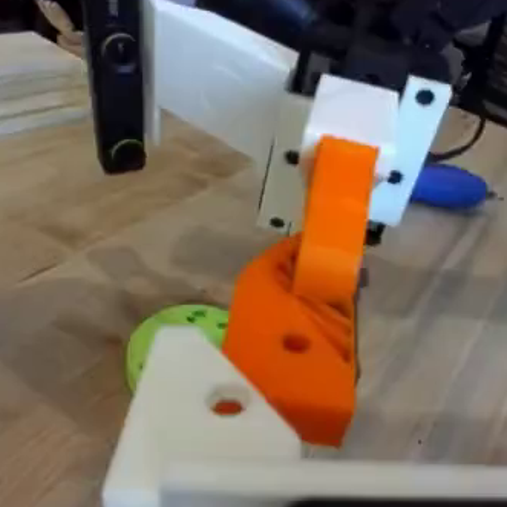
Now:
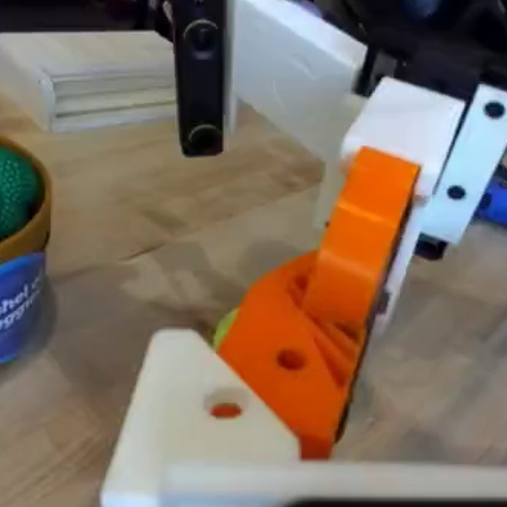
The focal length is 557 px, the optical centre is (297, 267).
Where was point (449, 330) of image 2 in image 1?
[369, 311]
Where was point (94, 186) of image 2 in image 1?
out of view
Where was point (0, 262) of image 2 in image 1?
out of view
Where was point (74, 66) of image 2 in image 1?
out of view
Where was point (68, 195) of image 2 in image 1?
out of view
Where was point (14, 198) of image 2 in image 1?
out of view
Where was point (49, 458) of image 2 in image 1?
out of view
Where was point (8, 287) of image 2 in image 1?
out of view
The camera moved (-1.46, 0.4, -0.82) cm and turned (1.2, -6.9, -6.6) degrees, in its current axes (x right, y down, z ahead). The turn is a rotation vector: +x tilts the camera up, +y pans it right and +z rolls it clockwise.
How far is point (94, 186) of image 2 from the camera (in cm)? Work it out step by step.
Match in image 1: out of view, so can't triangulate
Depth by eye ≈ 47.8 cm
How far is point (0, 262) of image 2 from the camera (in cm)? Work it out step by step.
Match in image 1: out of view, so can't triangulate
Depth by eye ≈ 25.3 cm
